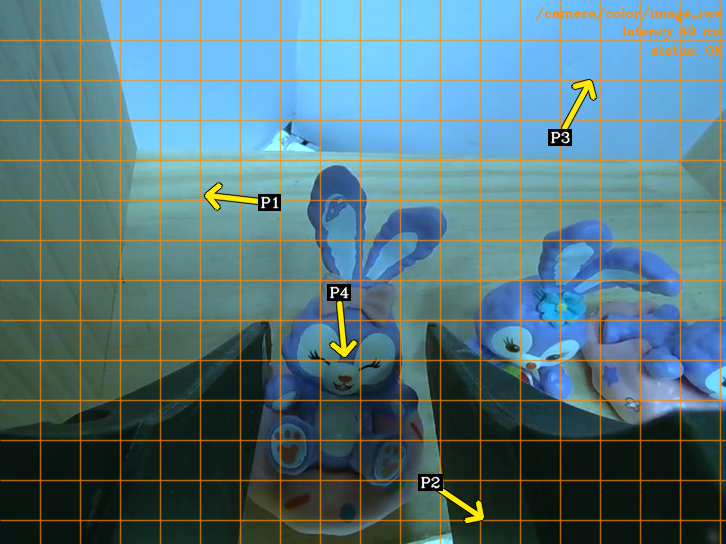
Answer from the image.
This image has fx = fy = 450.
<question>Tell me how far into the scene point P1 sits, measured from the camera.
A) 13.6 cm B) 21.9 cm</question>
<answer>B</answer>
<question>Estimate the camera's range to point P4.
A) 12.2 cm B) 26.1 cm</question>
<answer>A</answer>
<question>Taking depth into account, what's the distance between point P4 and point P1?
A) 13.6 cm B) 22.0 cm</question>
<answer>A</answer>
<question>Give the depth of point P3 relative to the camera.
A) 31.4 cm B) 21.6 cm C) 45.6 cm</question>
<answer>C</answer>
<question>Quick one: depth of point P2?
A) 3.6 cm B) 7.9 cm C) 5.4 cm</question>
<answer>B</answer>
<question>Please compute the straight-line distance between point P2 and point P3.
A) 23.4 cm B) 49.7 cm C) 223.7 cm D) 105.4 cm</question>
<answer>B</answer>
